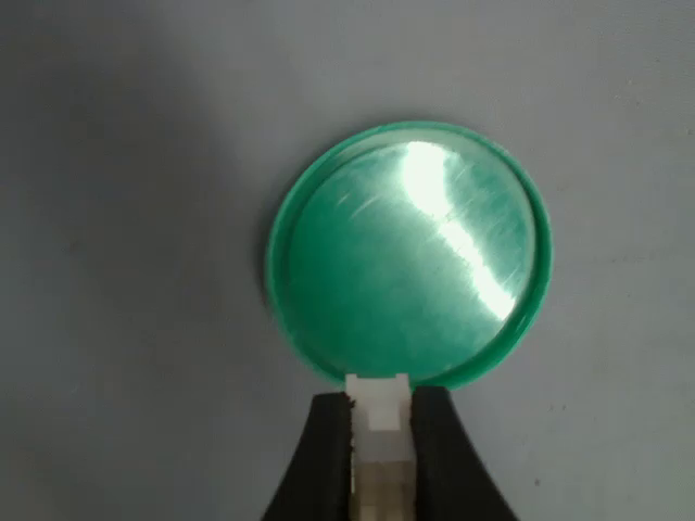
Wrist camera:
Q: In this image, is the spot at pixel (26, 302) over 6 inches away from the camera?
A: yes
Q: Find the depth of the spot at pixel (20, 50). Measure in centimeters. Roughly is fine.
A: 18 centimeters
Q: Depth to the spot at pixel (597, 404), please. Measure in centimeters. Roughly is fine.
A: 22 centimeters
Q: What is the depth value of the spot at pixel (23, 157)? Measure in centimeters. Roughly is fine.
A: 18 centimeters
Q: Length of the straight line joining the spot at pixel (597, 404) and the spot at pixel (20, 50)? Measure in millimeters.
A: 201 millimeters
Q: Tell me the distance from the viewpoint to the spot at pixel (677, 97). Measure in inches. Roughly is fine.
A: 7 inches
